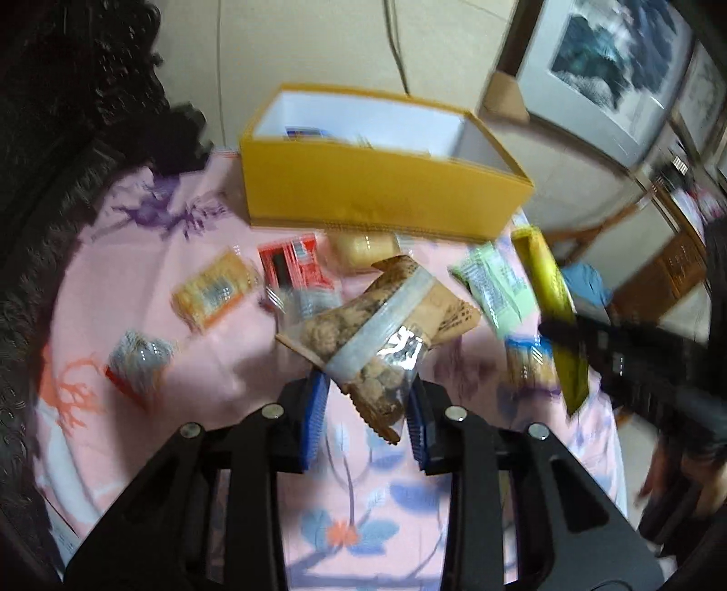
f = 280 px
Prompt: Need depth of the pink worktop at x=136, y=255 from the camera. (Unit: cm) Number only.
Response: 25.9

